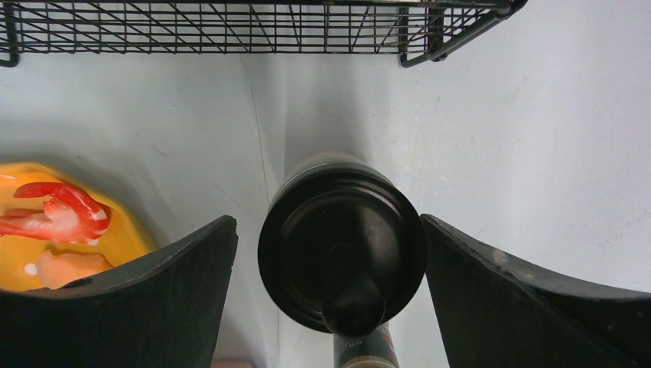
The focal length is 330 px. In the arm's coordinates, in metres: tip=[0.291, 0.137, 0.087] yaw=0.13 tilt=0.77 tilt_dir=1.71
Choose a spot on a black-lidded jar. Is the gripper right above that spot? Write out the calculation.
Black-lidded jar: at (342, 248)
Spot straight below the gripper: (327, 223)
Offset right in the image ≈ 0.006 m
Offset up in the image ≈ 0.001 m
Image right, in the arm's axes = (cos(yaw), sin(yaw)) = (cos(0.13), sin(0.13)) = (0.992, 0.130)
Image up, in the arm's axes = (-sin(yaw), cos(yaw)) = (-0.130, 0.992)
Move = offset right * image right + offset up * image up = 0.006 * (0.992, 0.130) + 0.001 * (-0.130, 0.992) = (0.006, 0.002) m
Goal = tip + move = (0.291, 0.137) + (0.006, 0.002) = (0.297, 0.139) m
Length of the move = sqrt(0.006^2 + 0.002^2) = 0.006 m
Lined up (within 0.02 m)? 0.006 < 0.02, so yes
